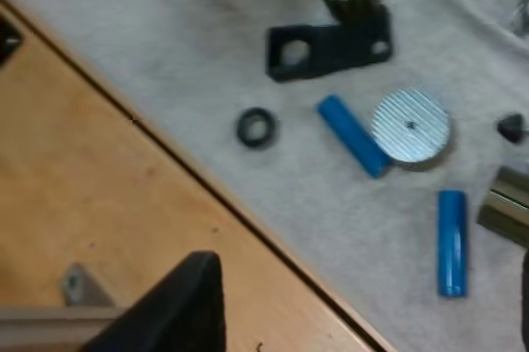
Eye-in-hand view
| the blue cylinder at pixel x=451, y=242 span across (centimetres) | 1.8 |
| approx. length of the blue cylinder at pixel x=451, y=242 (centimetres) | 6.5 |
